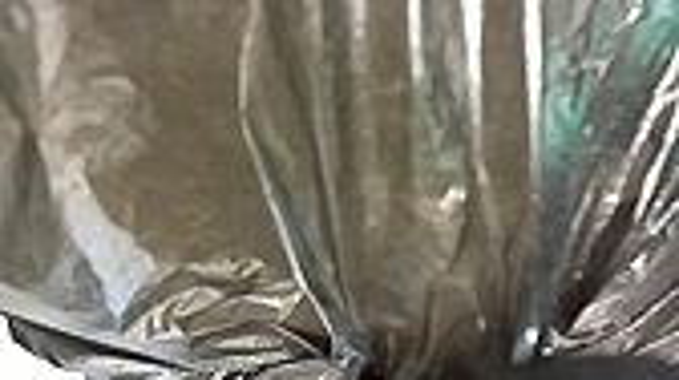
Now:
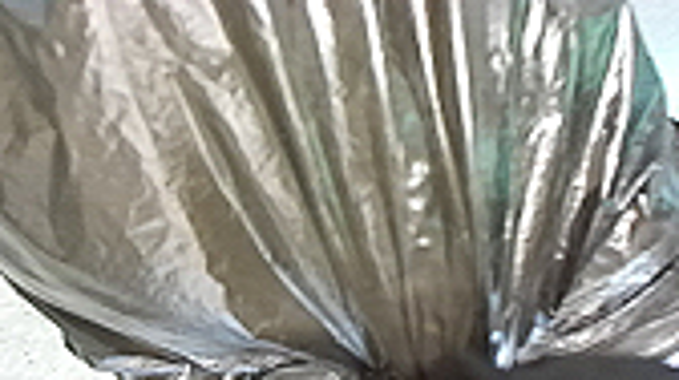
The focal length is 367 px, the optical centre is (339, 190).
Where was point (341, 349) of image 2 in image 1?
out of view
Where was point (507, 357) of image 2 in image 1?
out of view
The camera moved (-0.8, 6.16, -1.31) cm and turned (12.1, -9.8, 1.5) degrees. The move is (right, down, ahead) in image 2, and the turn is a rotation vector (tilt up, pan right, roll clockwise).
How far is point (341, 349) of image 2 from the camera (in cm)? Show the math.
In image 1: out of view, so can't triangulate
Depth by eye ≈ 13.2 cm
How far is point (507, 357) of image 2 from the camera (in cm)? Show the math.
In image 1: out of view, so can't triangulate
Depth by eye ≈ 12.8 cm
